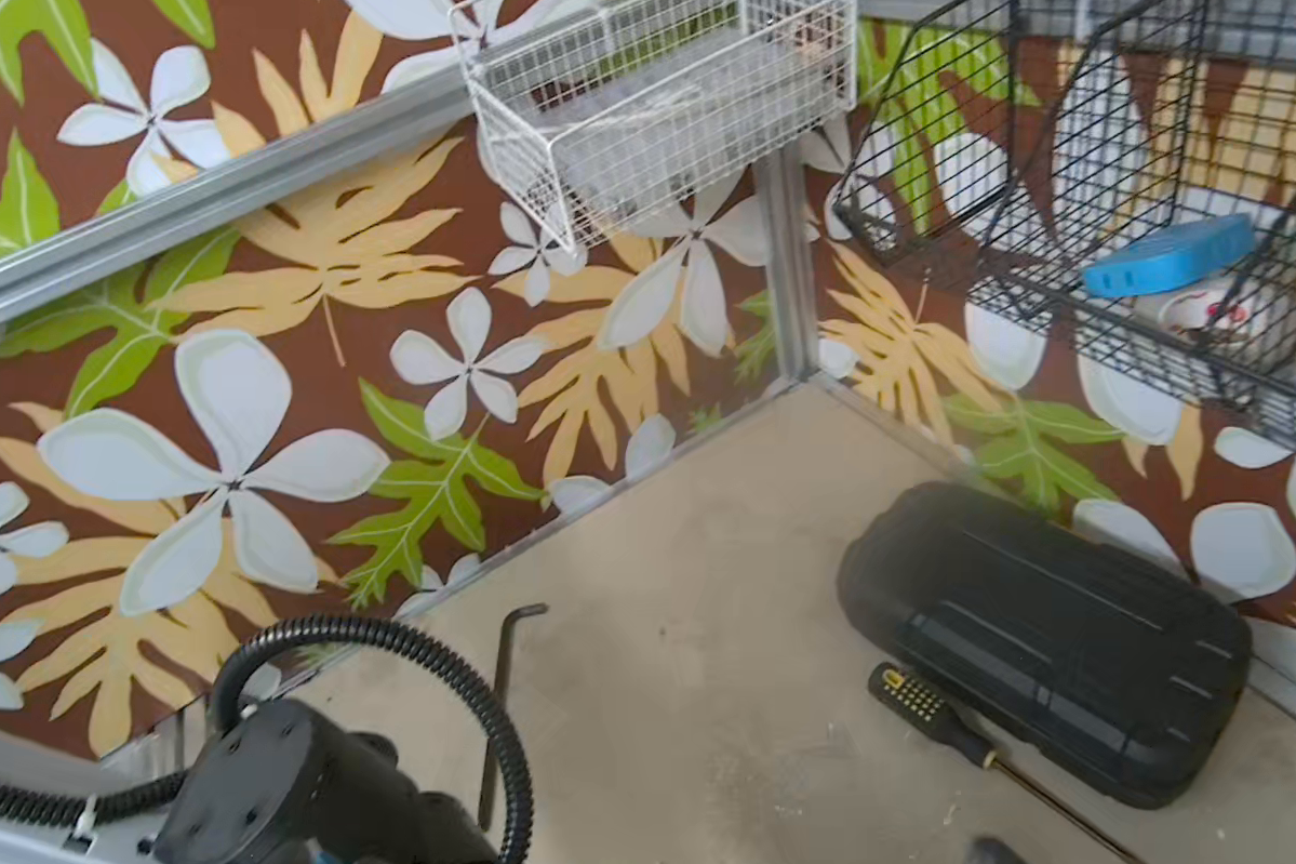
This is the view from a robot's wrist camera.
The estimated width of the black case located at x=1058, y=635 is 0.143 m.
